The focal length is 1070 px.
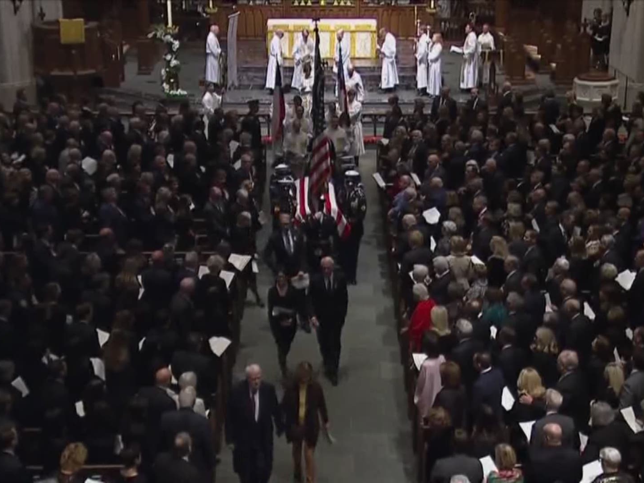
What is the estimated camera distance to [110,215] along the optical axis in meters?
13.8

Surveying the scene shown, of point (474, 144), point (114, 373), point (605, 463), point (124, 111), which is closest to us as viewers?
point (605, 463)

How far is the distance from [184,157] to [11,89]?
8948 mm

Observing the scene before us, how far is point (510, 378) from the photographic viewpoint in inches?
408

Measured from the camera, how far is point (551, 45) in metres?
27.4

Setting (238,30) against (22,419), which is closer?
(22,419)

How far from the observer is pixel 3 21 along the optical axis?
2285 cm

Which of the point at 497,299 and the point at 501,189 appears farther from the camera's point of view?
the point at 501,189

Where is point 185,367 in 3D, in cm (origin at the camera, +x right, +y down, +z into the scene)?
(-132, 123, 1033)

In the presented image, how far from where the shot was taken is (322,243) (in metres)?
14.0

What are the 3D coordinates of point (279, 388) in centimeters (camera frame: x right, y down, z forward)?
(-52, 181, 1310)

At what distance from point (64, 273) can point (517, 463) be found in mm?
5535

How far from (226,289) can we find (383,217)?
6.37 metres

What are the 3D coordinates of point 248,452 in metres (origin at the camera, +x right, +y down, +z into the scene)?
(-0.70, 2.01, 10.14)

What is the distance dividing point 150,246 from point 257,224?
160 centimetres

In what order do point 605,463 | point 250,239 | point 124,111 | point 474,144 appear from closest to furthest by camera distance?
1. point 605,463
2. point 250,239
3. point 474,144
4. point 124,111

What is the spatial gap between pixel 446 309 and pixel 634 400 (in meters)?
2.20

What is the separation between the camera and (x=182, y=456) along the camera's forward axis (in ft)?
28.7

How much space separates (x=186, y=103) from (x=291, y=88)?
7879 mm

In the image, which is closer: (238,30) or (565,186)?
(565,186)

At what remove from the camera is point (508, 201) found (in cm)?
1407

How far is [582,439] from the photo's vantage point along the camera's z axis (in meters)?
9.83

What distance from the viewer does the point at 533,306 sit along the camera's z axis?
11.3m
